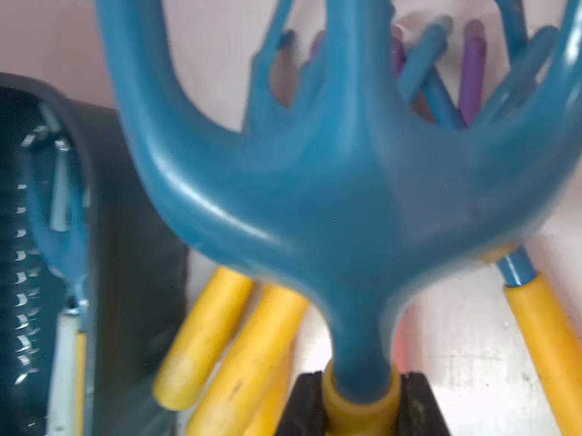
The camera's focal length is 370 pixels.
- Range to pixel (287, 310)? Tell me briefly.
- Somewhere near 18.2 centimetres.
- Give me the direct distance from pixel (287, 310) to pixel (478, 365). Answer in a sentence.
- My estimate is 9.2 centimetres.
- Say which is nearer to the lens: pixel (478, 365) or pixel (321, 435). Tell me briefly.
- Should be pixel (321, 435).
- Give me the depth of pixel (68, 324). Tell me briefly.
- 27.8 centimetres from the camera.
